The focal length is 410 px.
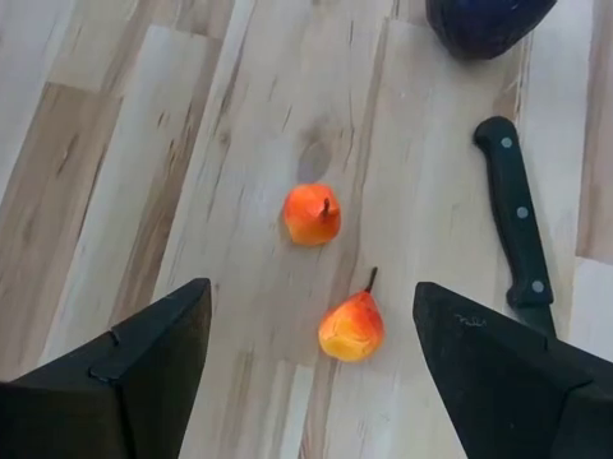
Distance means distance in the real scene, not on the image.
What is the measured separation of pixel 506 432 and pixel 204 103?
0.682 feet

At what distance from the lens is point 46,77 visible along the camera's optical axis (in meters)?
0.217

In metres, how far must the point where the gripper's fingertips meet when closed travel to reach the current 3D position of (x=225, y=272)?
0.110

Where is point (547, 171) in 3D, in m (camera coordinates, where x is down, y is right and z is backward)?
(-0.034, 0.140, -0.251)

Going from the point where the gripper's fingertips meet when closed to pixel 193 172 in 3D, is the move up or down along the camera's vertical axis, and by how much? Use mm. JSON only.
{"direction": "up", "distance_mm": 51}

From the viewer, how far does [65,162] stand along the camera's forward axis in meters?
0.209

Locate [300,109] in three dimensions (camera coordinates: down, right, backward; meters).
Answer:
(-0.068, -0.004, -0.235)

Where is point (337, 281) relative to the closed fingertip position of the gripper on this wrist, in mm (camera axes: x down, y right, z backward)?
(7, 14, -109)

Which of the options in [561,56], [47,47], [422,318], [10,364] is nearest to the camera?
[422,318]

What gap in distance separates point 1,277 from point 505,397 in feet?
0.727

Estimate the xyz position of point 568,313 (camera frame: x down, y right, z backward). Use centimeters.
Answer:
(4.6, 14.3, -23.5)

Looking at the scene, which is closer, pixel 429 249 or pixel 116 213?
pixel 116 213

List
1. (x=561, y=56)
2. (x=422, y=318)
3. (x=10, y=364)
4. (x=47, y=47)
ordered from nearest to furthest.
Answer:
1. (x=422, y=318)
2. (x=10, y=364)
3. (x=47, y=47)
4. (x=561, y=56)

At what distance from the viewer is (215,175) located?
0.723ft

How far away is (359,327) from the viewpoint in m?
0.191

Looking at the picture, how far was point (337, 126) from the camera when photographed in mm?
237

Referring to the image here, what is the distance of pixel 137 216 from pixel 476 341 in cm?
17.9

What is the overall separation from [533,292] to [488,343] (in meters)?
0.170

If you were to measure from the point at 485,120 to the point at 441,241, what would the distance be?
0.247 ft

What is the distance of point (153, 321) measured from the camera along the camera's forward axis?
0.076m

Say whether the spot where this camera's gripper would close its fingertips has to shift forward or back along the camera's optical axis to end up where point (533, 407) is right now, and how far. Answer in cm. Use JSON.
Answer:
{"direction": "back", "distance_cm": 4.3}

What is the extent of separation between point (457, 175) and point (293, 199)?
0.331 feet

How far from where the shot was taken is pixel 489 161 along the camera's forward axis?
0.786 ft

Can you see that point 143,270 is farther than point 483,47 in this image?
No

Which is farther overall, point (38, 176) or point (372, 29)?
point (372, 29)

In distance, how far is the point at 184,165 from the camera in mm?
219

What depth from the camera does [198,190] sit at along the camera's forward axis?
0.713 ft
